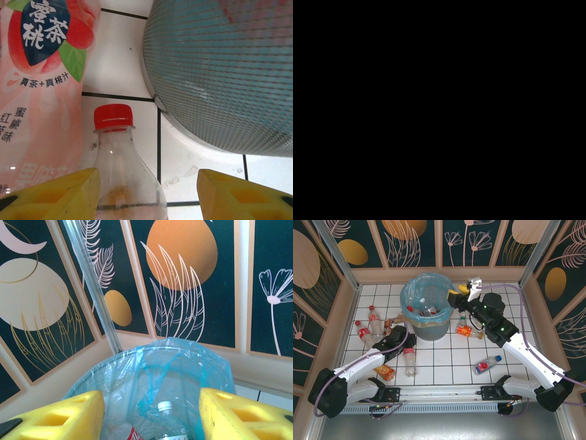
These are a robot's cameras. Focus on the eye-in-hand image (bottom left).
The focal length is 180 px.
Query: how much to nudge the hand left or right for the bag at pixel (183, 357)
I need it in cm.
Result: That's 6.6 centimeters to the right.
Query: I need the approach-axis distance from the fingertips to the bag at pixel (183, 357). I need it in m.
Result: 0.212 meters.
